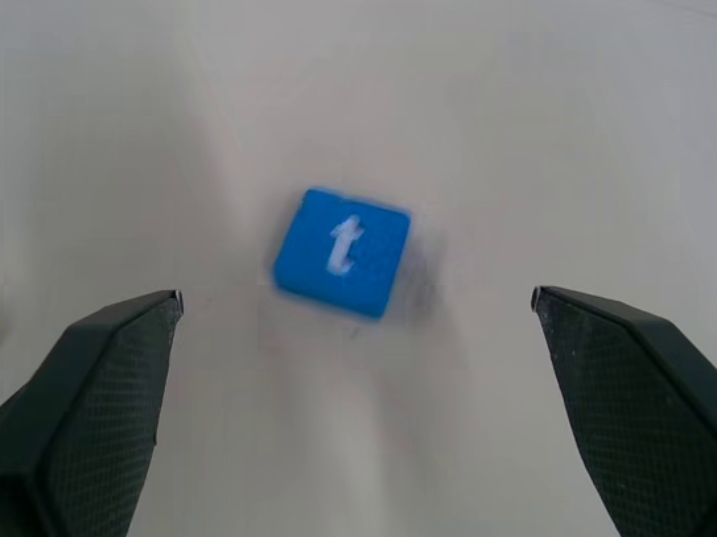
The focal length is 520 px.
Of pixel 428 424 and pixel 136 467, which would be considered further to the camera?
pixel 428 424

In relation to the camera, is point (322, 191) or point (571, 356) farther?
point (322, 191)

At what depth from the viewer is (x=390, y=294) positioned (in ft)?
0.486

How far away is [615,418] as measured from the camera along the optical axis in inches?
2.99

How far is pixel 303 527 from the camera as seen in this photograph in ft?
0.387

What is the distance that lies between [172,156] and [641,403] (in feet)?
0.491

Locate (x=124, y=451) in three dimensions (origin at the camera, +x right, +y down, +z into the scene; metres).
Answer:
(-0.033, 0.026, 0.072)

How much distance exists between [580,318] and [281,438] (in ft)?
0.249

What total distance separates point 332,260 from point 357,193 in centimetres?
2.9

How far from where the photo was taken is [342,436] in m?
0.129

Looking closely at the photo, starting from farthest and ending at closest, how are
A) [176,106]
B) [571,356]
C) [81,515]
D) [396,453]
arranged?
1. [176,106]
2. [396,453]
3. [571,356]
4. [81,515]

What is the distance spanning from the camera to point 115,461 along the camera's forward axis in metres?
0.069

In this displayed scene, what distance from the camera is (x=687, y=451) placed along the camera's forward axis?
0.063m

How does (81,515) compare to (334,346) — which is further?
(334,346)

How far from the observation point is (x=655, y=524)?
2.68 inches

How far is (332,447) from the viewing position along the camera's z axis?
0.128m

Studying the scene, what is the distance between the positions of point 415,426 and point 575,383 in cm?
5.1

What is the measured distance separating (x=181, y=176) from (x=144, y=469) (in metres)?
0.106

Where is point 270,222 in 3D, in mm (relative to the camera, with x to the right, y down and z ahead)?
(-27, -14, 156)

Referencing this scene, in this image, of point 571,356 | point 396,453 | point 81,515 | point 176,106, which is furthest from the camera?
point 176,106

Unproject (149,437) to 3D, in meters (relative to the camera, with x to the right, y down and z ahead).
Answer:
(-0.034, 0.028, 0.084)

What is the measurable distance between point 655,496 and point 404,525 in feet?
0.213

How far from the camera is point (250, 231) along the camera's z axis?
0.506 feet
